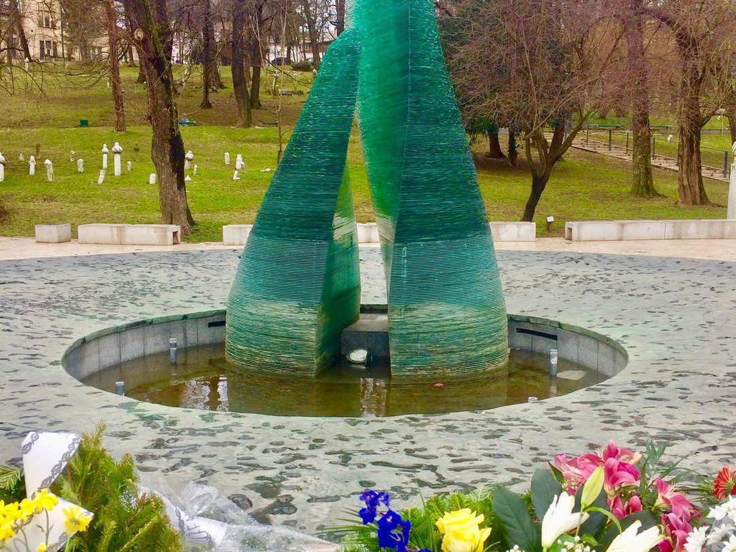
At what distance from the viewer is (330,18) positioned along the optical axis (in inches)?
1457

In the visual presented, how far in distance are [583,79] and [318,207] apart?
41.2 ft

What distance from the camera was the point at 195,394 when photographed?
8.23 meters

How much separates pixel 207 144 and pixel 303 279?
24.2m

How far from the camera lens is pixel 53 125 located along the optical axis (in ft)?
114

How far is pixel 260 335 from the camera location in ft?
27.8

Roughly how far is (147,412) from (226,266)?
6.98 metres

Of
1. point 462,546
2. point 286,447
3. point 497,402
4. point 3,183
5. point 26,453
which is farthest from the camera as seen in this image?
point 3,183

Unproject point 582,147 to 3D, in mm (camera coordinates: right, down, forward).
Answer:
(8987, -5395, 35566)

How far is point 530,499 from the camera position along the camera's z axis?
2660 millimetres

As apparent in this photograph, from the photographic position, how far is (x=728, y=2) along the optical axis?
64.1ft

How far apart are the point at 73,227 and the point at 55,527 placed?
18.8 m

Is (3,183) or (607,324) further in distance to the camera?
(3,183)

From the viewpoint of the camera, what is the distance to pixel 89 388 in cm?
685

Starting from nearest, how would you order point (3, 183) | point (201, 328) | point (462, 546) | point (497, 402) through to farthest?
point (462, 546), point (497, 402), point (201, 328), point (3, 183)

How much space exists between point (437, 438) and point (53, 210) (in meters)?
18.5

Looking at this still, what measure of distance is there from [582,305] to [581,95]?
30.4 ft

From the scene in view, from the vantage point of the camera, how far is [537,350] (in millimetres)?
9688

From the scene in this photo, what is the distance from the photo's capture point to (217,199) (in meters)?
23.2

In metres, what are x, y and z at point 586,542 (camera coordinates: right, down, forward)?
(0.57, 0.69, 2.20)

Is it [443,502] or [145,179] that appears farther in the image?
[145,179]

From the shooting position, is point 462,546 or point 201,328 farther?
point 201,328

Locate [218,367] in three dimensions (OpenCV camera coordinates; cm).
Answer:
(-162, 99, 917)
